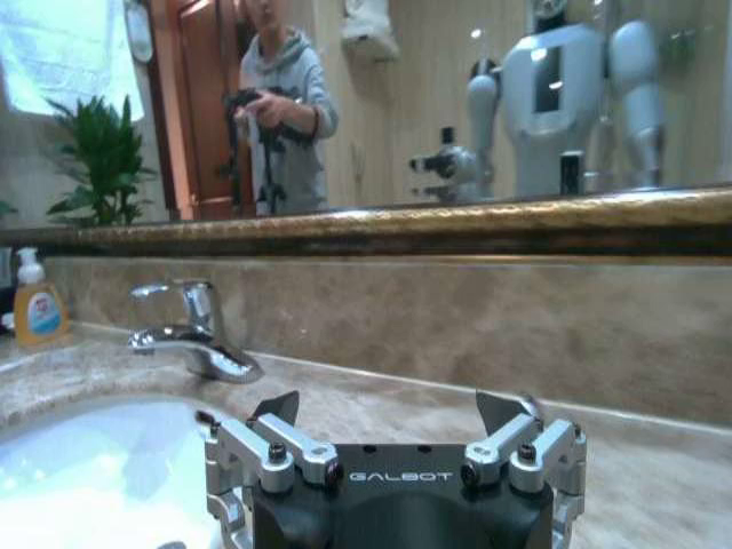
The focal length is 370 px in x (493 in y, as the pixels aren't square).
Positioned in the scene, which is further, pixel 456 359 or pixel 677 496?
pixel 456 359

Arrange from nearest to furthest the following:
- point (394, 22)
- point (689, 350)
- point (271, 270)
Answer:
point (689, 350) < point (271, 270) < point (394, 22)

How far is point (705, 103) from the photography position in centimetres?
190.4

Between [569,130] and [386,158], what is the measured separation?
1745 mm

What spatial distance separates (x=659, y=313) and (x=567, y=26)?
33.99 inches

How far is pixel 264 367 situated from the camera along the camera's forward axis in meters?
0.599

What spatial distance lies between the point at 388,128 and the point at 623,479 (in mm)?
2506

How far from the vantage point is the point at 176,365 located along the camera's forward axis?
2.082 feet

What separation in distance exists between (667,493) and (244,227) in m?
0.569

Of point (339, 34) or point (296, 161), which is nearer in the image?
point (296, 161)

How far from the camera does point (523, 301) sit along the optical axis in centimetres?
43.0

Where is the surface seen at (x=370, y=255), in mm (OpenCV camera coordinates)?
(2, -29, 518)

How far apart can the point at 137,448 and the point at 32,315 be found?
0.571 m

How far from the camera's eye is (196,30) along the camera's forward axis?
2.005 meters

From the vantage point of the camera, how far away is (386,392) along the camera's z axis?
1.612 ft

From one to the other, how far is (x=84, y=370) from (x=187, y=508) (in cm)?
45.1

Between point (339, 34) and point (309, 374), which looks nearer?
point (309, 374)

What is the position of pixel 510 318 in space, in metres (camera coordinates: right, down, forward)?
(0.169, 0.031, 0.439)

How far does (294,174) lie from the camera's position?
1.464m

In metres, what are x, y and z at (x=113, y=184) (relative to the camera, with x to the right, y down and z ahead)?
(-0.765, -0.222, 1.110)

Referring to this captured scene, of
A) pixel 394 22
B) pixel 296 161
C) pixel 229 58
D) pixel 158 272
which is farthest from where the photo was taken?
pixel 394 22

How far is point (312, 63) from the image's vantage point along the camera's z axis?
1.464 metres

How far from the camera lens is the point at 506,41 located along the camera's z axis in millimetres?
2209
